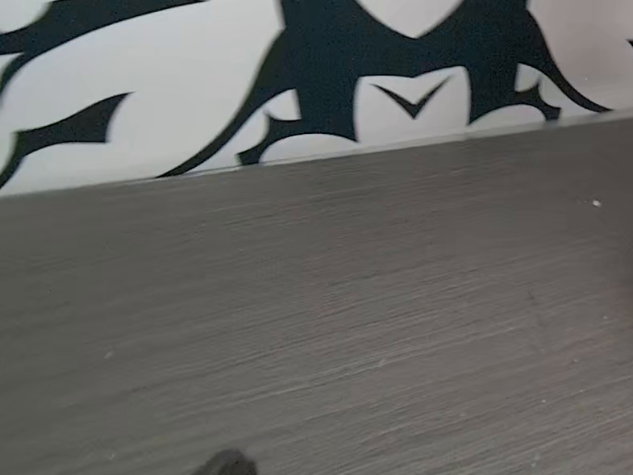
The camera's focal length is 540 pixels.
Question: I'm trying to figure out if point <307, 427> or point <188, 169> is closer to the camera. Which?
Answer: point <307, 427>

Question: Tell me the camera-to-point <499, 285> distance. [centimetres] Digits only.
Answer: 47.7

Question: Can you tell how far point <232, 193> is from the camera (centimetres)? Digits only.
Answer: 57.1

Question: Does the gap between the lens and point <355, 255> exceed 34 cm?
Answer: Yes.

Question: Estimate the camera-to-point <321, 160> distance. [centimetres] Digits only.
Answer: 57.9

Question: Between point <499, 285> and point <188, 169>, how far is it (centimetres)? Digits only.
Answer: 33.1

